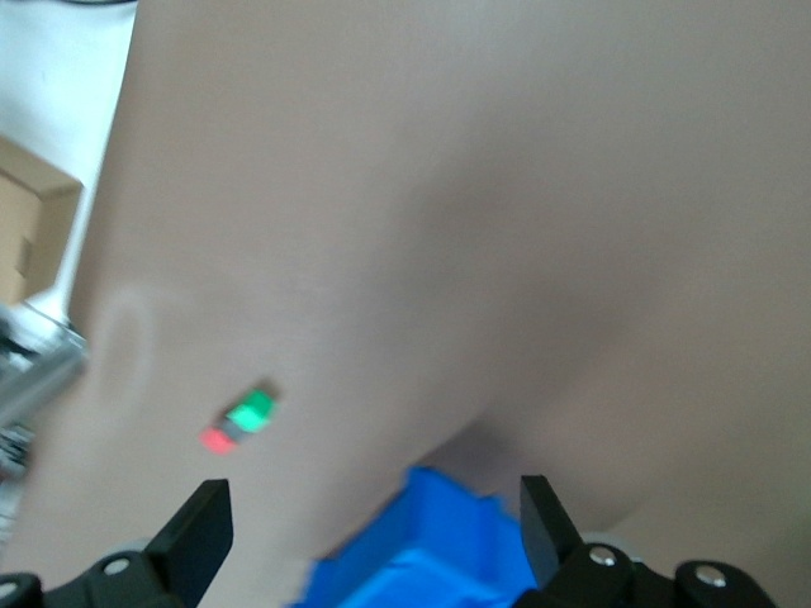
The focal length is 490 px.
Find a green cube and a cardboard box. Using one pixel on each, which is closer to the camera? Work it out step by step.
Green cube: at (251, 414), depth ≈ 63.2 cm
Cardboard box: at (38, 195), depth ≈ 50.7 cm
Comparison: 50.7 < 63.2
Answer: cardboard box
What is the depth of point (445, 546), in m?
0.583
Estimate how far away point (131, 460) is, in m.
0.762
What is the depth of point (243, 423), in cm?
64.3
